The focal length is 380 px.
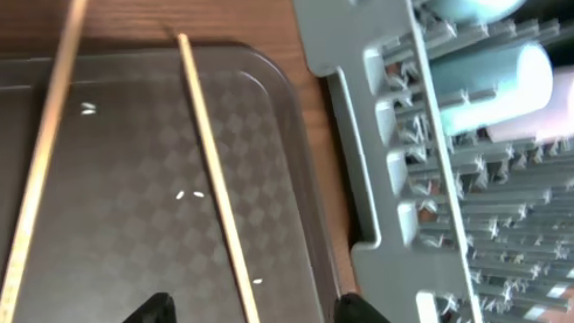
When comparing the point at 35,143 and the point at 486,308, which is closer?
the point at 35,143

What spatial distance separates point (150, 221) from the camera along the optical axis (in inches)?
9.26

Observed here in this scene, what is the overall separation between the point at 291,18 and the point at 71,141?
0.690 ft

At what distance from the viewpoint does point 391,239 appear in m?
0.32

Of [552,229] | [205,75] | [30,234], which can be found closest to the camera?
[30,234]

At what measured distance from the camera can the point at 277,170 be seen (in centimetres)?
30.1

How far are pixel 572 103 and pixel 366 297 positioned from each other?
25.4 centimetres

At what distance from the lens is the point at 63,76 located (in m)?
0.20

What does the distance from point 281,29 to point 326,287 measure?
22.0 centimetres

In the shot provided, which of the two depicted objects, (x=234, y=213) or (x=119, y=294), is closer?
(x=119, y=294)

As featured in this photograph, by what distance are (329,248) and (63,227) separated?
0.20 meters

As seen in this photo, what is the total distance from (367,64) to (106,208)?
21.3 centimetres

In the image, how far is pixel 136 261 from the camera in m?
0.23

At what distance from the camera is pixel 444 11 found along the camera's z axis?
0.40 meters

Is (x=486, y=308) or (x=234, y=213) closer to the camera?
(x=234, y=213)

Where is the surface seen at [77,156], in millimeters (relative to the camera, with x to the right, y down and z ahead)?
(-124, -3, 215)

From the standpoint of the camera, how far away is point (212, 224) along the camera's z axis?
260mm

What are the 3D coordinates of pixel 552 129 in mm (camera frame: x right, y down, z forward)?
(251, -30, 381)

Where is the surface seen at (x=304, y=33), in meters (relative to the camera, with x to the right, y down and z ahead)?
(0.014, -0.111, 0.336)

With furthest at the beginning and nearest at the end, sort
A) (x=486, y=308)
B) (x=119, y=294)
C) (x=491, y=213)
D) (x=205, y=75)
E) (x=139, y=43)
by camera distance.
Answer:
(x=486, y=308) > (x=491, y=213) > (x=205, y=75) > (x=139, y=43) > (x=119, y=294)

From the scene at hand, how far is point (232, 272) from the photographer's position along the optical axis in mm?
265

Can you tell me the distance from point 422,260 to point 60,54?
0.28 meters

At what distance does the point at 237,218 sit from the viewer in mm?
274
